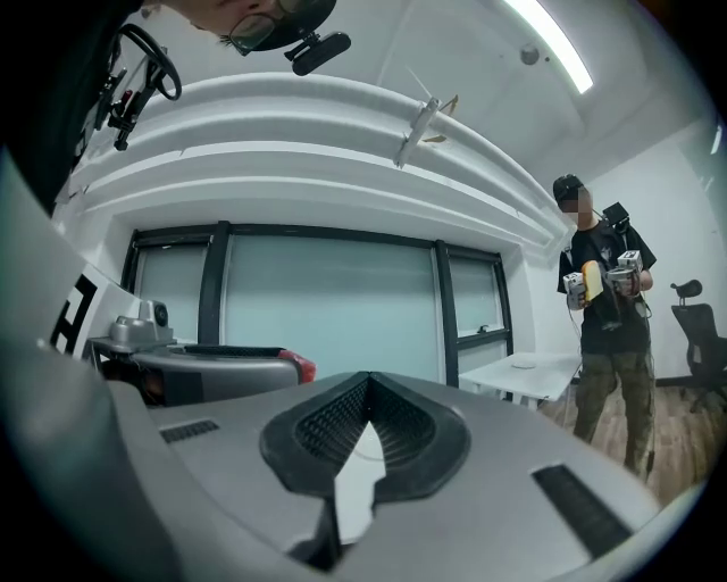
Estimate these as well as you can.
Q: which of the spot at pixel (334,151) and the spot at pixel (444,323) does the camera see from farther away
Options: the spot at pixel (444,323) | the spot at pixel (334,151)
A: the spot at pixel (444,323)
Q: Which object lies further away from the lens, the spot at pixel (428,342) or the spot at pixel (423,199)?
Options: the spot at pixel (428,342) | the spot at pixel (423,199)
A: the spot at pixel (428,342)
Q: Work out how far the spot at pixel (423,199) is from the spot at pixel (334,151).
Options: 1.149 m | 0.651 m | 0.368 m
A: 0.651 m
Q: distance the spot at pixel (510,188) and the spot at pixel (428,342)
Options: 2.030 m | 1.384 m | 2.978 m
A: 1.384 m
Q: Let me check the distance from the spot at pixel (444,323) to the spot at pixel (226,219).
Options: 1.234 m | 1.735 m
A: 1.735 m
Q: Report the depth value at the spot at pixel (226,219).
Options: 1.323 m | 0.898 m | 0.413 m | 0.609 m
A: 0.898 m
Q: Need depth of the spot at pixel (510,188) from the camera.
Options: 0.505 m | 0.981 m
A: 0.981 m
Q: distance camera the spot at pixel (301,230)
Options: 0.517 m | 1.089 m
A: 1.089 m
